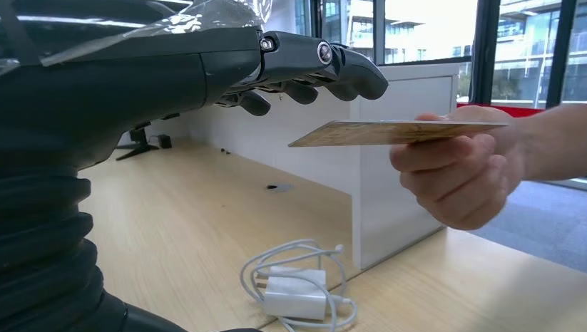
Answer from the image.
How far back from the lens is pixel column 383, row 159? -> 366mm
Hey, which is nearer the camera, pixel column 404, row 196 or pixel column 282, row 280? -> pixel column 282, row 280
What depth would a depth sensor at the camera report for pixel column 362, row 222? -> 367mm
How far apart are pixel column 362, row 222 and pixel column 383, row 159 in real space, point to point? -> 79mm
